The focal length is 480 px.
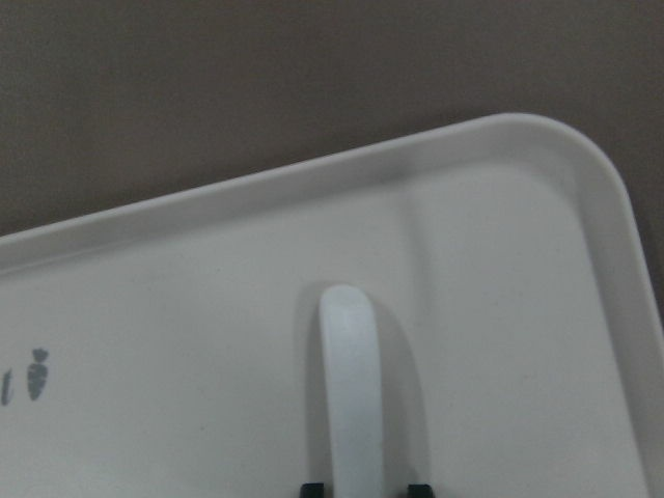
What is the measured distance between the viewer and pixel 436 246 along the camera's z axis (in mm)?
156

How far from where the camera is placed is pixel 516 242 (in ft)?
0.51

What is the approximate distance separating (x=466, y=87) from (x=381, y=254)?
62 millimetres

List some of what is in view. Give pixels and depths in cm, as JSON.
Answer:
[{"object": "beige tray", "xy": [499, 311], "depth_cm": 15.5}, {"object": "white spoon", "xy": [352, 393], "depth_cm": 14.5}]

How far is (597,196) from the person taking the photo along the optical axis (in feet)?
0.49

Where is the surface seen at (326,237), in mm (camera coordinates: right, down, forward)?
(-2, -5, 158)

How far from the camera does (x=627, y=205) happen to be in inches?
5.68

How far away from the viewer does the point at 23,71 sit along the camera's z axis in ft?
0.54

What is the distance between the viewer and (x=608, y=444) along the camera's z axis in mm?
152

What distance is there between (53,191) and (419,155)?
0.12m

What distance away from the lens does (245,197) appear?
0.511 ft

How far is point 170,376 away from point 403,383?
0.08 meters

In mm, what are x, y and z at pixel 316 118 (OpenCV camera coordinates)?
(-5, -44, 160)

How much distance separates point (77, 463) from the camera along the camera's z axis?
15.9 centimetres

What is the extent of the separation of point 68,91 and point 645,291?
0.647 ft
